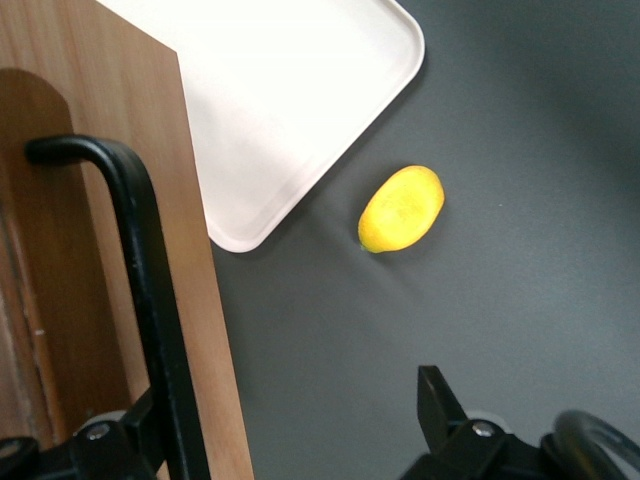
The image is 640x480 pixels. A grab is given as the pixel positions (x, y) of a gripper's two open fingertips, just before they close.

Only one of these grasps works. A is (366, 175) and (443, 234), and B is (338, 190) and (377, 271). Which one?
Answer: A

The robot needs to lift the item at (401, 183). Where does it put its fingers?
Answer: [[369, 182], [429, 239]]

